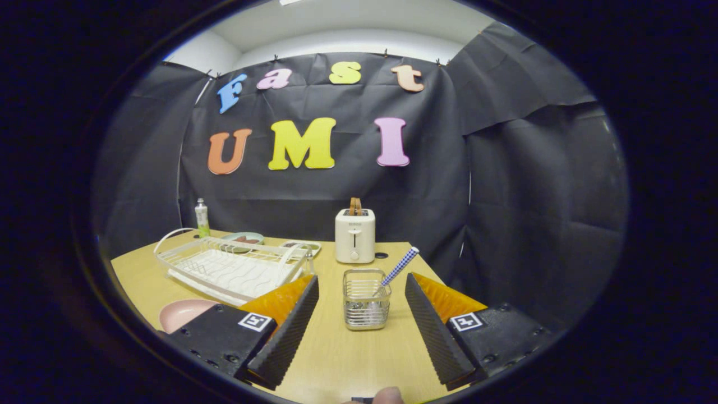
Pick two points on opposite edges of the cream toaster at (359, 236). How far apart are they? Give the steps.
Physical size ≈ 12.3 cm
Edge pixels: (335, 236), (374, 236)
Apparent size = 374 - 335 = 39 px
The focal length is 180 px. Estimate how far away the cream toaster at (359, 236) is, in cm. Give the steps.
Depth = focal length * physical size / apparent size = 180 * 12.3 / 39 = 56.8 cm
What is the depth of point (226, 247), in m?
0.475
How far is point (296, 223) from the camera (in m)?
0.871
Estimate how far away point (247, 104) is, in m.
0.755
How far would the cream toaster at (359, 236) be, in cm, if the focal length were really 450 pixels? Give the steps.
Depth = focal length * physical size / apparent size = 450 * 12.3 / 39 = 141.9 cm
